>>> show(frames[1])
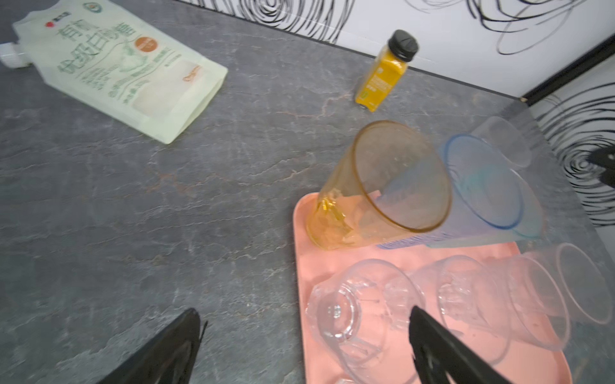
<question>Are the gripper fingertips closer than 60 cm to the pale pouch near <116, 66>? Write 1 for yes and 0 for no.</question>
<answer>1</answer>
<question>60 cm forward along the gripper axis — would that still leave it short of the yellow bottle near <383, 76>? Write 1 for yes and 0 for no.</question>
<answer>0</answer>
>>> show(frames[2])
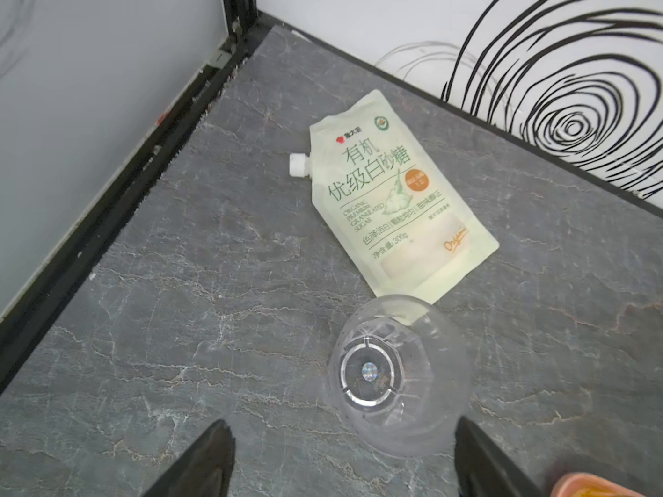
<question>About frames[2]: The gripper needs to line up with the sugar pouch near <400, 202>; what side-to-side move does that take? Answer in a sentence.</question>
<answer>I'd say 5.8 cm to the right.</answer>
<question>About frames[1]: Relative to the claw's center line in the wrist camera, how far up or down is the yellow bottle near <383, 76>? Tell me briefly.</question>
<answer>About 9.3 cm up.</answer>
